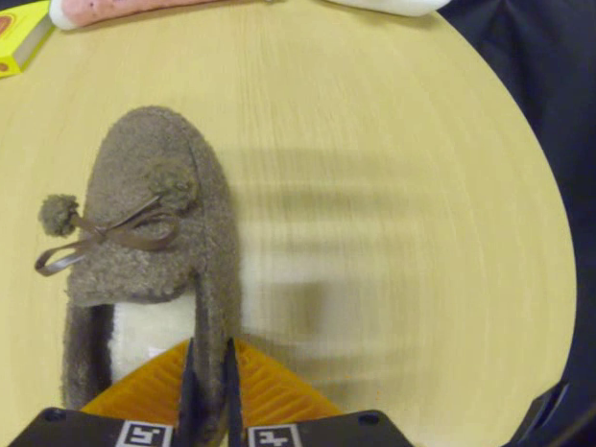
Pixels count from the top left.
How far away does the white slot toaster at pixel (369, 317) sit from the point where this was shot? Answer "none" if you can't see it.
none
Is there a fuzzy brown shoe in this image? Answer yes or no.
yes
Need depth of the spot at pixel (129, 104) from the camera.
21.6 cm
